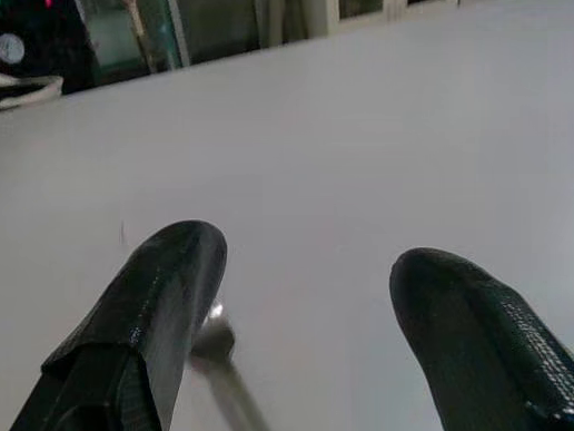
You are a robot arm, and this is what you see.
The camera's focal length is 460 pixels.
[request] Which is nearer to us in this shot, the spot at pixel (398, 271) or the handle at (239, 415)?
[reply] spot at pixel (398, 271)
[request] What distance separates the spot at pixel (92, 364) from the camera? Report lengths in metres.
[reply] 0.060
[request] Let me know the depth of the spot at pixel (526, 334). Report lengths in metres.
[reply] 0.066
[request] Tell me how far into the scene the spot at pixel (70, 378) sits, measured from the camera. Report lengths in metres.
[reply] 0.059
